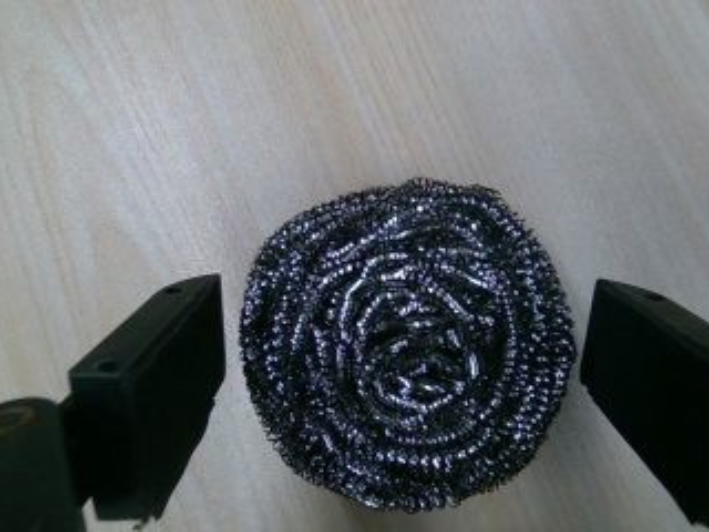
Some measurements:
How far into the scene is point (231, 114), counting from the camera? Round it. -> ~0.12 m
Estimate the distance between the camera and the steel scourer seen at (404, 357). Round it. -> ~0.08 m
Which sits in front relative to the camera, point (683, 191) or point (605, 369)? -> point (605, 369)
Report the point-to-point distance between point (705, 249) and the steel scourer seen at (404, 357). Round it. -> ~0.08 m
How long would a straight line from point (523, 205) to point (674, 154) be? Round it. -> ~0.04 m
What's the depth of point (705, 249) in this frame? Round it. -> ~0.11 m
